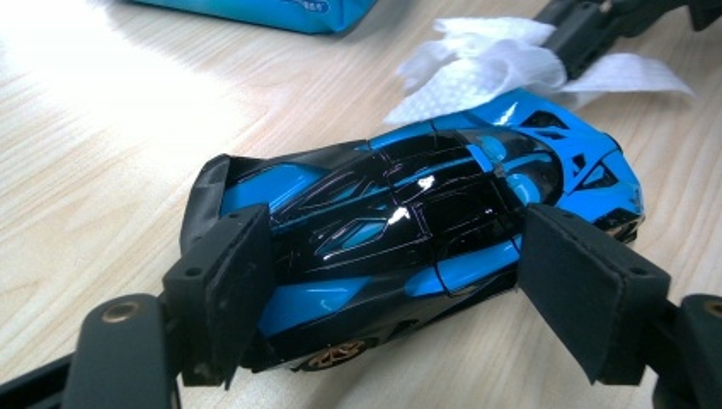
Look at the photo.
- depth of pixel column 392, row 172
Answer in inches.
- Somewhere near 4.2 in.
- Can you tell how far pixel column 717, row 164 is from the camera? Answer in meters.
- Maybe 0.145 m.
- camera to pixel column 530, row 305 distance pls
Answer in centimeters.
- Maybe 11.7 cm.
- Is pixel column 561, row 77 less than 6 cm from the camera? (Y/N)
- N
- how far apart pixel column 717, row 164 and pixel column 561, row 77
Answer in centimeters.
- Around 7.2 cm.
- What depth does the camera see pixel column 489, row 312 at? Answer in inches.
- Somewhere near 4.6 in.
